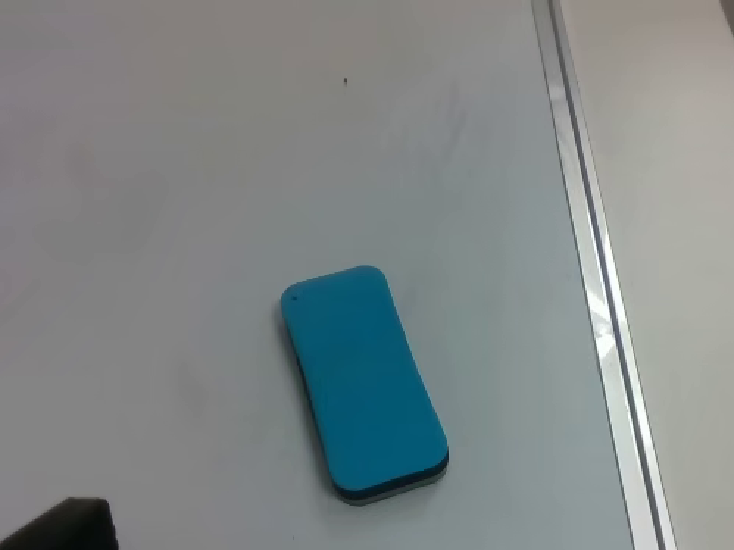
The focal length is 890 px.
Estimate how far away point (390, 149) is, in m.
0.55
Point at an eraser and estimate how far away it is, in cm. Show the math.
Position in the image: (364, 383)
Edge pixels: (309, 401), (417, 365)
Size in pixels = √((417 - 309)² + (401 - 365)²) = 114 px
True size ≈ 5.4 cm
Depth = focal length × true size / size in pixels = 890 × 5.4 / 114 = 42.2 cm
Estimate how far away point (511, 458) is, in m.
0.43
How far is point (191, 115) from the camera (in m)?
0.56
